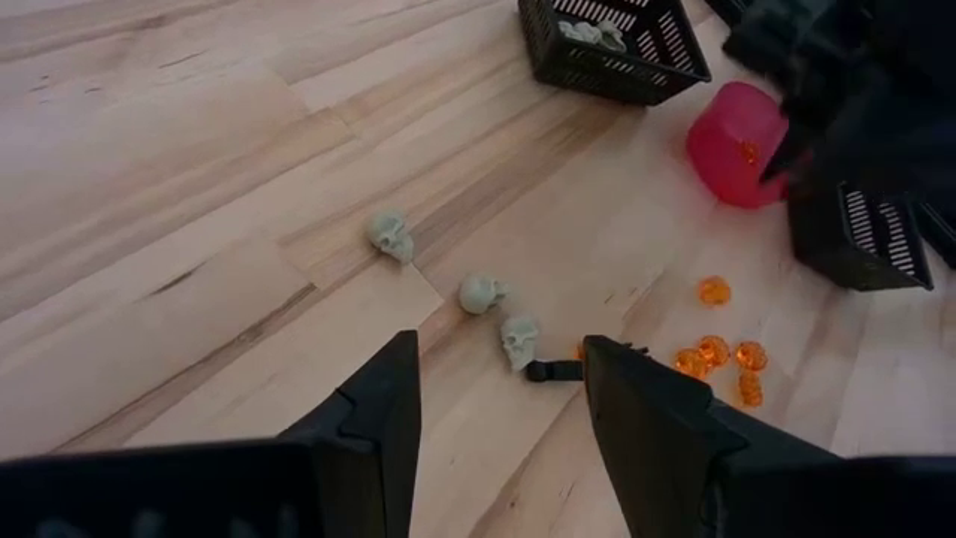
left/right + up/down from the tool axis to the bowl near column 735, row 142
right: 20.2 centimetres, up: 2.1 centimetres
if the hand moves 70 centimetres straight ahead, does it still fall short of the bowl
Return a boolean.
false
